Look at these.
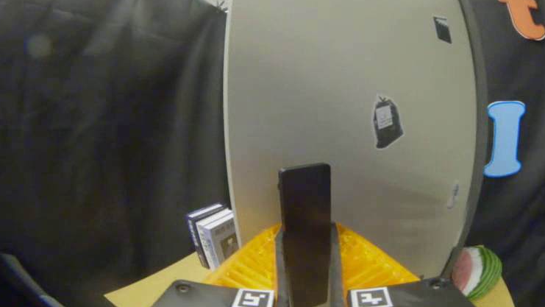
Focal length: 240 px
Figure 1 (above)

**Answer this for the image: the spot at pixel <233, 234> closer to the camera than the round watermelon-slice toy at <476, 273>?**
No.

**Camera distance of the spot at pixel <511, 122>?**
18.0 in.

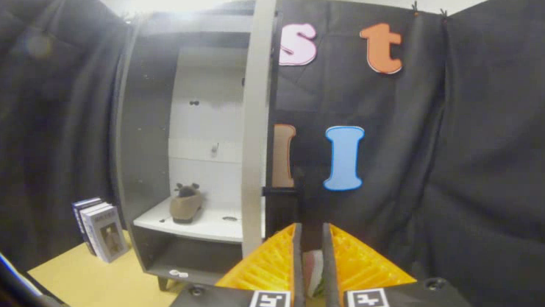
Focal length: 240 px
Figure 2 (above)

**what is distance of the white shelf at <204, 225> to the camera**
23.1 in.

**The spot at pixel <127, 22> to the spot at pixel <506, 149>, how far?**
70.3 in.

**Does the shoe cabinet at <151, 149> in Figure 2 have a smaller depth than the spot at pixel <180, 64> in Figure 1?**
Yes.

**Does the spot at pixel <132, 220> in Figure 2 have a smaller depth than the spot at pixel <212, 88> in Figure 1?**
Yes.

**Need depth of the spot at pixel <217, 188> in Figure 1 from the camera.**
41.6 in.

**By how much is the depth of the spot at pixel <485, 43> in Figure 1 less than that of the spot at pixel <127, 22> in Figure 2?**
20.3 in.

